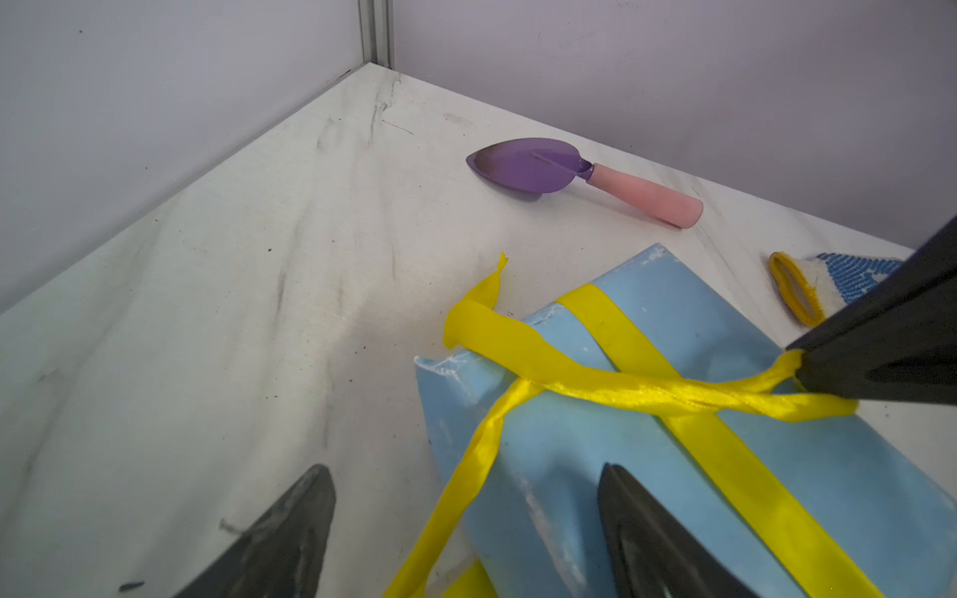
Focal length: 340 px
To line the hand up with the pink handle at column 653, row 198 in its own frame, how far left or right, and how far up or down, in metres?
0.159 metres to the right; 0.026 metres up.
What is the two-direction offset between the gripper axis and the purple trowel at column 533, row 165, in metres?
0.055 metres to the right; 0.050 metres up.
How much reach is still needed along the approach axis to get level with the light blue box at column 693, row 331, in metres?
0.052 metres.
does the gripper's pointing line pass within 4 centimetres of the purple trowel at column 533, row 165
No.
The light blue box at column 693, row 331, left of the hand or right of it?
Right.
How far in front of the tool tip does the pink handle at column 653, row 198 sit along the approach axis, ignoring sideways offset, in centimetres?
23.5 centimetres.
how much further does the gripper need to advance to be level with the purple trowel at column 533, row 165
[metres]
0.248 metres.
